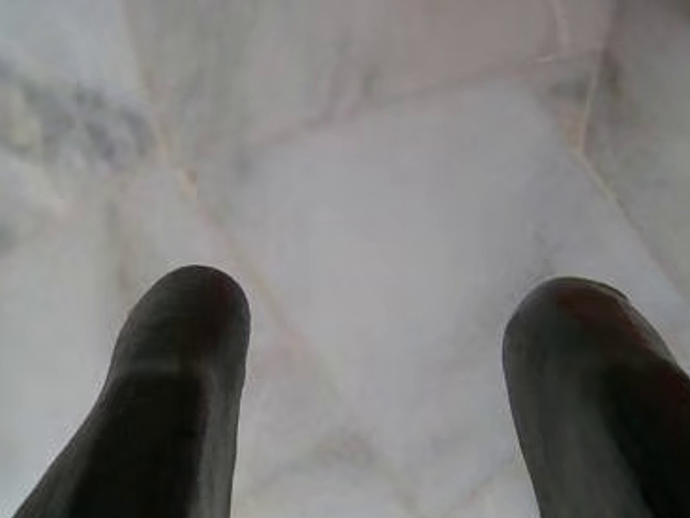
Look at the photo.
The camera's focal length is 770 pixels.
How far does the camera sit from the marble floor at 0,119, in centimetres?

70.8 cm

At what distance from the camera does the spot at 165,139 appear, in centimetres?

69.3 cm

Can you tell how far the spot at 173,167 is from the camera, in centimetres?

69.1 cm

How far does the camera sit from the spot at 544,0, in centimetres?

67.2 cm

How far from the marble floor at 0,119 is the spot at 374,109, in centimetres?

34.9 cm

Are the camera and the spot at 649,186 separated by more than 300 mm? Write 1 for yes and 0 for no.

1

